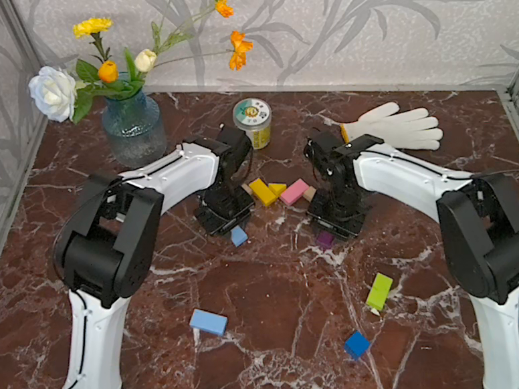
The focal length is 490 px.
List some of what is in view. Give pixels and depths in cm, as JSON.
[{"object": "pink rectangular block", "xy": [297, 189], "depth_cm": 103.7}, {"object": "dark blue cube block", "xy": [355, 345], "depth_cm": 84.2}, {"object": "lime green block", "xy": [380, 289], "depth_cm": 89.7}, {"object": "yellow rectangular block", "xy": [263, 191], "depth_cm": 103.5}, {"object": "white cotton glove", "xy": [414, 129], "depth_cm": 115.5}, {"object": "sunflower seed tin can", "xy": [248, 115], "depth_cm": 107.0}]
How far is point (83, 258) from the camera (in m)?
0.558
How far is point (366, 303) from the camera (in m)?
0.888
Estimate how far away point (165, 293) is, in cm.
90.6
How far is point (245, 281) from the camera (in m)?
0.923
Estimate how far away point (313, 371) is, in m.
0.819
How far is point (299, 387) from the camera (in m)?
0.803
